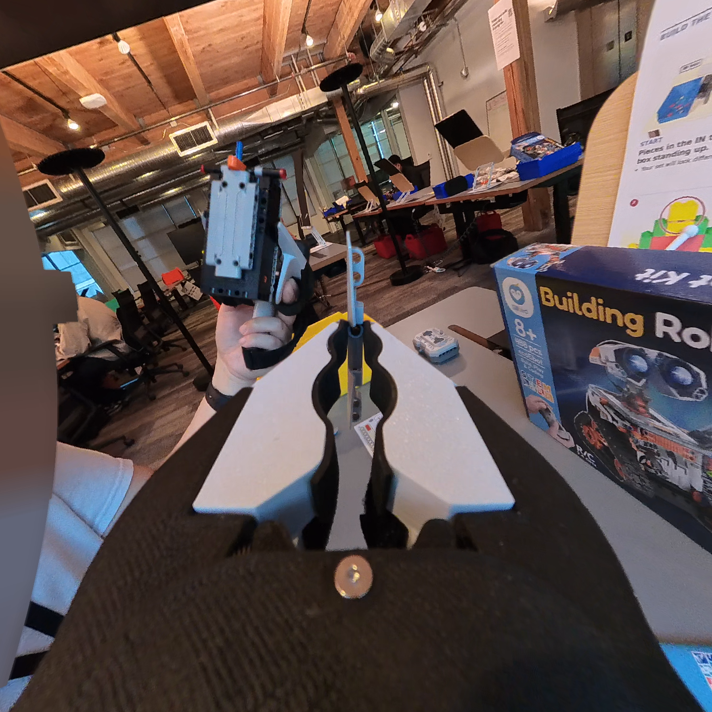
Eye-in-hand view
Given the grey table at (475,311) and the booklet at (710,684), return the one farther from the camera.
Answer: grey table
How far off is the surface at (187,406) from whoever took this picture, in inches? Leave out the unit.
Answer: 109.9
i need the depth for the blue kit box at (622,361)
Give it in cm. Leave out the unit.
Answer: 24.3
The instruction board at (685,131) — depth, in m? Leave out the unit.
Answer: 0.260
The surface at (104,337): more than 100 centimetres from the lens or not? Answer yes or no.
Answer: Yes.
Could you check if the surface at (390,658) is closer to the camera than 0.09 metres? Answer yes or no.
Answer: Yes.
